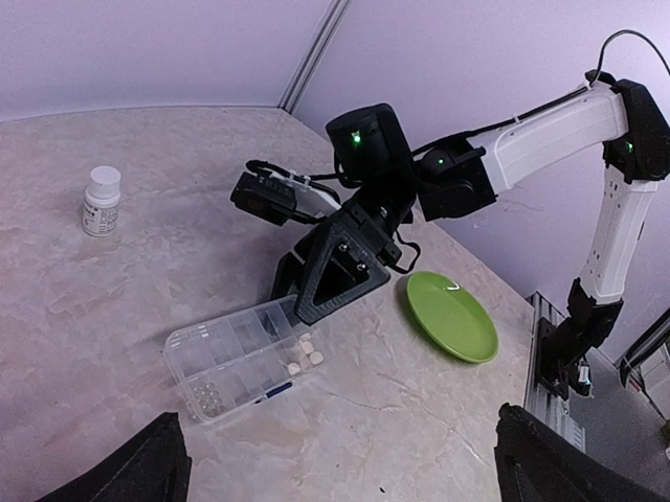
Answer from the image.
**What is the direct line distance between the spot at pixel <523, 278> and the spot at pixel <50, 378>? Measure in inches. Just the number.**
31.7

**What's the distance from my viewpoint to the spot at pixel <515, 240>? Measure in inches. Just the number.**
28.2

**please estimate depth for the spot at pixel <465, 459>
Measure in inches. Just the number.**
11.7

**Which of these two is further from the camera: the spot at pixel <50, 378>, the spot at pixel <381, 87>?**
spot at pixel <381, 87>

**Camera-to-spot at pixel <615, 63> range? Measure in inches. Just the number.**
19.8

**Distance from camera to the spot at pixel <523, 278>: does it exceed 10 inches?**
Yes

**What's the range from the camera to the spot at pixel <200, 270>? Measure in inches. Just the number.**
12.9

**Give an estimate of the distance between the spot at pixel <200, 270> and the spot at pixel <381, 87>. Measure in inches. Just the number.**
24.4

